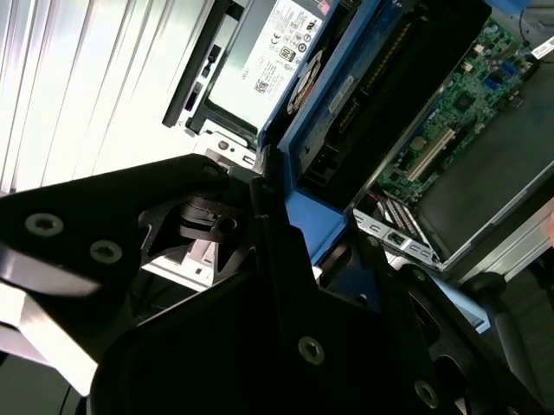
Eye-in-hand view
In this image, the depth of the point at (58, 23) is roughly 16 inches.
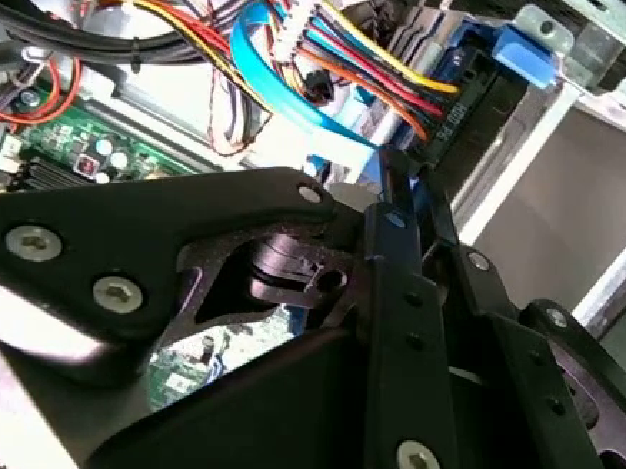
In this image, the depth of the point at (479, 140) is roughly 6 inches.
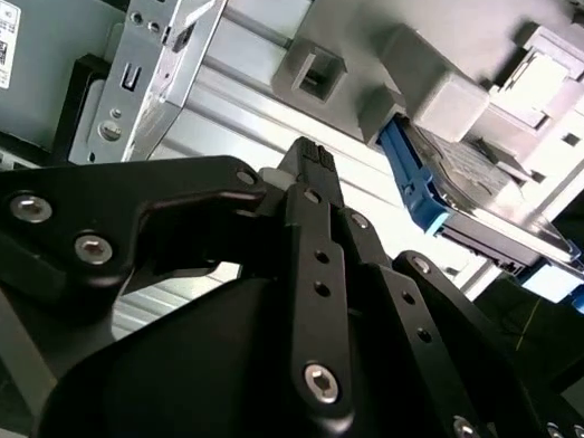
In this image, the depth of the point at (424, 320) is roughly 4 inches.
